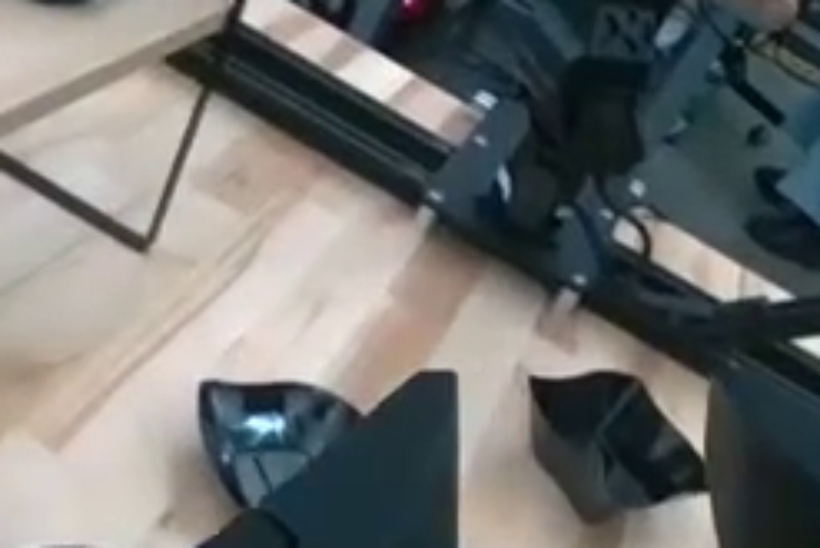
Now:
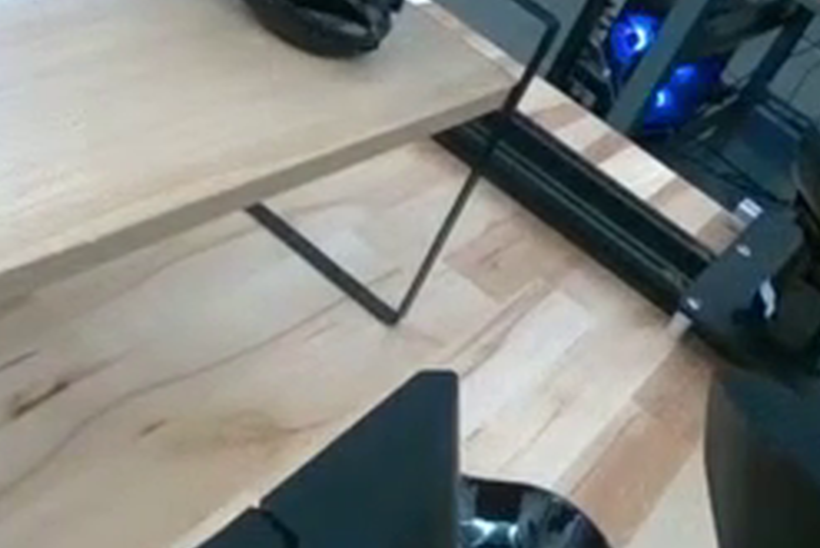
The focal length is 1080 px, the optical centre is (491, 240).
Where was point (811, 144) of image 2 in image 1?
[534, 33]
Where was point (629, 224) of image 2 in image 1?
[368, 126]
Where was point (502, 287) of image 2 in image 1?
[250, 201]
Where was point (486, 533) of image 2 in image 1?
[262, 432]
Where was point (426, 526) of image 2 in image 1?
on the gripper
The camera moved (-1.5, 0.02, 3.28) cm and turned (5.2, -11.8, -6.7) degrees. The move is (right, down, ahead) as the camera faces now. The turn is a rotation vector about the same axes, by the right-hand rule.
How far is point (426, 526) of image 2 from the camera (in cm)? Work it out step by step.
In image 1: it moves with the camera, so can't triangulate
Depth ≈ 8.2 cm
